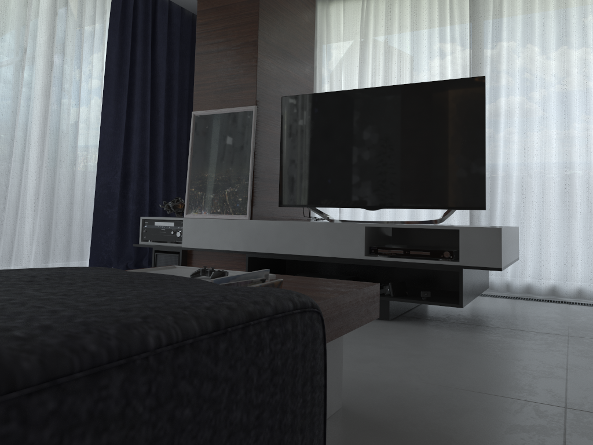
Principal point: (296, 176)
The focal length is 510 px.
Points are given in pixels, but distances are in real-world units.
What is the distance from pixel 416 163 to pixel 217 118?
1295 millimetres

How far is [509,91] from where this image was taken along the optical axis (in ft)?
12.7

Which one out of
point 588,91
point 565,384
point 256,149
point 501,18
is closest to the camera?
point 565,384

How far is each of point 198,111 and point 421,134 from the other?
1.46m

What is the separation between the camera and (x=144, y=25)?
4625 millimetres

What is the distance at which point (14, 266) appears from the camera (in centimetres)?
356

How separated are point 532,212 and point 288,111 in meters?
1.97

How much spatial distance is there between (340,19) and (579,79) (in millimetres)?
2021

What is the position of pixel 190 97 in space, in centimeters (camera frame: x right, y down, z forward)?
(-108, -81, 521)

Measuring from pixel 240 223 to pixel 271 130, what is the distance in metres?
0.66

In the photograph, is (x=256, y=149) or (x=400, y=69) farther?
(x=400, y=69)

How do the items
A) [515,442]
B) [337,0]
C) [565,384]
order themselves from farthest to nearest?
[337,0], [565,384], [515,442]

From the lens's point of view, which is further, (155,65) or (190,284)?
(155,65)

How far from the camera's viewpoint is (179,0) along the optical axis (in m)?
4.88

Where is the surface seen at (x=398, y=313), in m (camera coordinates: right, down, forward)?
(0.56, 0.75, 2.81)

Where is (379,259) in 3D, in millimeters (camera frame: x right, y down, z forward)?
(432, 431, 2658)

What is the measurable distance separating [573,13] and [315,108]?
84.5 inches

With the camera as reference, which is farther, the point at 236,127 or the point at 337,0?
the point at 337,0

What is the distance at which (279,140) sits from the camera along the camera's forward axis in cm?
342

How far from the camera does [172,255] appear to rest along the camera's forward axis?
10.9 ft

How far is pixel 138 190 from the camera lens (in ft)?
14.9

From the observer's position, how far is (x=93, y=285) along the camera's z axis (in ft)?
0.65

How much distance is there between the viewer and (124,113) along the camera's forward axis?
4.36 meters
